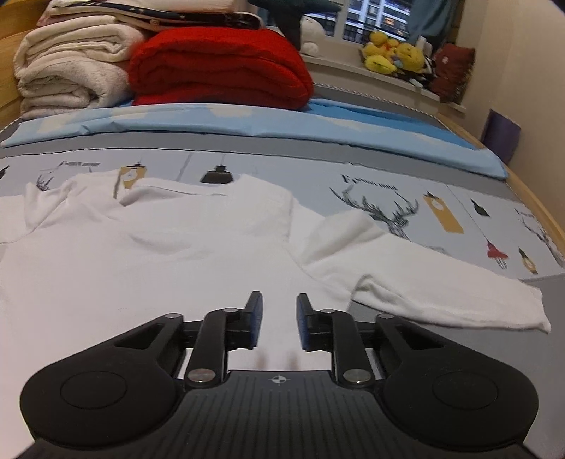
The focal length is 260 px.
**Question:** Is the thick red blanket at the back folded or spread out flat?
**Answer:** The red blanket is folded.

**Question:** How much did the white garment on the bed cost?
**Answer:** Can't tell from the photo.

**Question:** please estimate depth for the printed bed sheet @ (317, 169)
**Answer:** Around 51.1 centimeters.

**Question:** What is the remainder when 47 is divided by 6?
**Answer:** The remainder is 5.

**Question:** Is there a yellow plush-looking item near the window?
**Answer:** Yes, a yellow plush-looking item sits near the window.

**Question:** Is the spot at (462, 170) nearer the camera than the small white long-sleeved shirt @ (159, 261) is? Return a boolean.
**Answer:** False

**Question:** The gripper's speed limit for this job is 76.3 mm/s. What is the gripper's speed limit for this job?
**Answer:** 76.3 mm/s

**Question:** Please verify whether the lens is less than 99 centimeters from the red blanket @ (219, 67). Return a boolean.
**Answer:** True

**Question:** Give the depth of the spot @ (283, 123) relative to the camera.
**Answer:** Maybe 62.9 centimeters.

